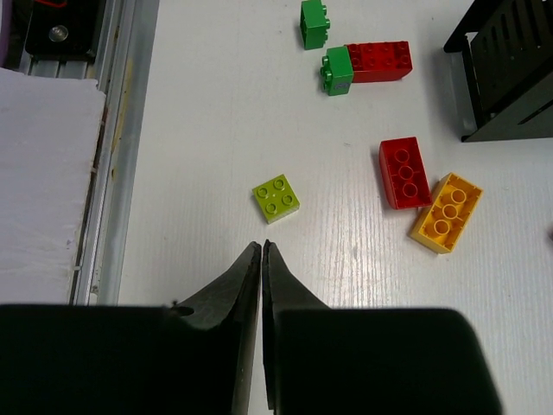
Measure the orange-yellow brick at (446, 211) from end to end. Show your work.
True size ≈ 6.9 cm
Edges: (427, 247), (465, 178)
Size in the image = sqrt((465 - 427)^2 + (247 - 178)^2) = 79 px
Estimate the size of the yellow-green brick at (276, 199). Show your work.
True size ≈ 3.3 cm
Edges: (268, 182), (284, 215)
Size in the image = sqrt((284 - 268)^2 + (215 - 182)^2) = 37 px
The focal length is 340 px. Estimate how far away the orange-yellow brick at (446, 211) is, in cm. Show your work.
Depth = focal length * true size / size in the image = 340 * 6.9 / 79 = 29.7 cm
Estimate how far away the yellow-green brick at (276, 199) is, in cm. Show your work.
Depth = focal length * true size / size in the image = 340 * 3.3 / 37 = 30.3 cm
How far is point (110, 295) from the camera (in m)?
0.304
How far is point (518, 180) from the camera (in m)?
0.316
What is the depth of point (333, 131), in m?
0.329
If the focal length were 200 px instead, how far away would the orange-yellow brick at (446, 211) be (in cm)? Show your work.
Depth = focal length * true size / size in the image = 200 * 6.9 / 79 = 17.5 cm
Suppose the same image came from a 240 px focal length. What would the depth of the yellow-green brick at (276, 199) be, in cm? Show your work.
Depth = focal length * true size / size in the image = 240 * 3.3 / 37 = 21.4 cm
